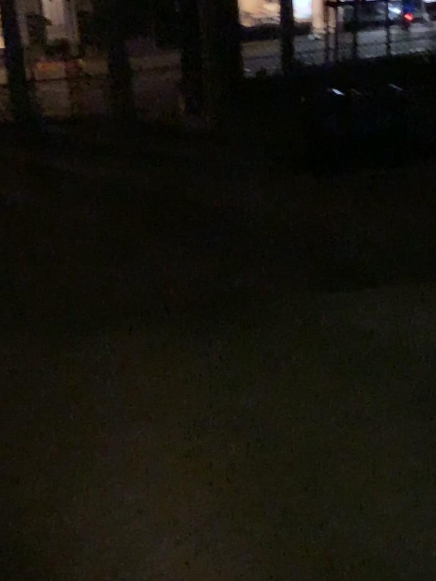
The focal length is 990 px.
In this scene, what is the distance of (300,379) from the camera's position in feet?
11.6

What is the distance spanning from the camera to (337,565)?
8.07 feet

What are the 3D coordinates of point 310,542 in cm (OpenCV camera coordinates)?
(24, 66, 257)

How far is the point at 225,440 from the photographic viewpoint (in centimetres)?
313

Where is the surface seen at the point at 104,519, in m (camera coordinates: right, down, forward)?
(-0.32, 0.64, 2.74)

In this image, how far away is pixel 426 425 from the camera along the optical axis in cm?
313

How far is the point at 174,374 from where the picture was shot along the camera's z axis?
3636 millimetres

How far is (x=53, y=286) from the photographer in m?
4.75

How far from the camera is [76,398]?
138 inches

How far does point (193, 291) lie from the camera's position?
4.56 m

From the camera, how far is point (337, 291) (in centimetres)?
441
